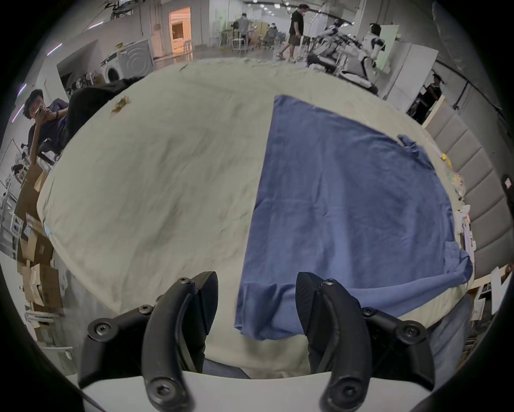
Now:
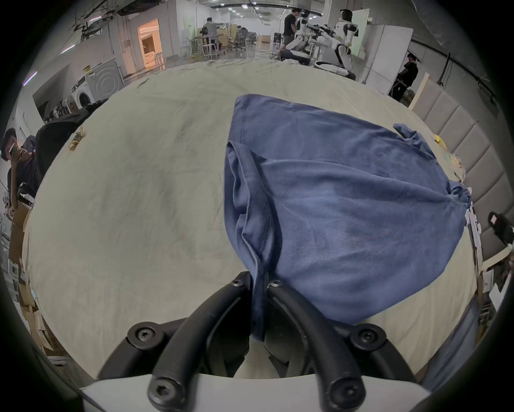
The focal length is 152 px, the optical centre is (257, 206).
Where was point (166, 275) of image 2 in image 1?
[224, 194]
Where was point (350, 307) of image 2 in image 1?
[344, 235]
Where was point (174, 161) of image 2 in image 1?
[230, 130]
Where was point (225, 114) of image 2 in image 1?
[265, 107]
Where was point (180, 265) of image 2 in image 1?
[235, 188]
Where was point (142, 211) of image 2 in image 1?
[206, 156]
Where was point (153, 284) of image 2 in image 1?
[211, 200]
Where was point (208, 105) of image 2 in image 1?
[252, 98]
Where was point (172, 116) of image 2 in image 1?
[222, 100]
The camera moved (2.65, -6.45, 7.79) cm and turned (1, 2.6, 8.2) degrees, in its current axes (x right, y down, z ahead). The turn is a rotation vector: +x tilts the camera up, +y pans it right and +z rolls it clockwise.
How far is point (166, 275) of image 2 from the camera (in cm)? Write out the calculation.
Match in image 1: (224, 194)
Lens distortion: too large to triangulate
Depth by eye ≈ 10.8 cm
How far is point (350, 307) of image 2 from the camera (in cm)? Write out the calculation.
Match in image 1: (344, 235)
Lens distortion: too large to triangulate
Depth by eye ≈ 9.9 cm
